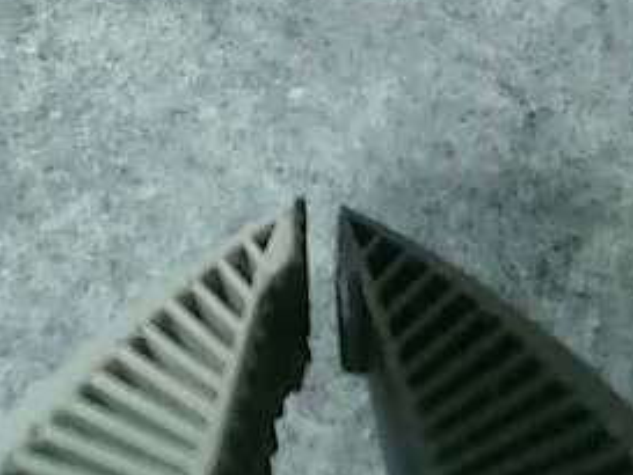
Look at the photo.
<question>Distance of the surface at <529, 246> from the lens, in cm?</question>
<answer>It's 14.2 cm away.</answer>
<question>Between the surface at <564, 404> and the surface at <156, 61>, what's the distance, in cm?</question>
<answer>I get 8.2 cm.</answer>
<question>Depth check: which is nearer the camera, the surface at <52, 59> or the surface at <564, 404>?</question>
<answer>Should be the surface at <564, 404>.</answer>
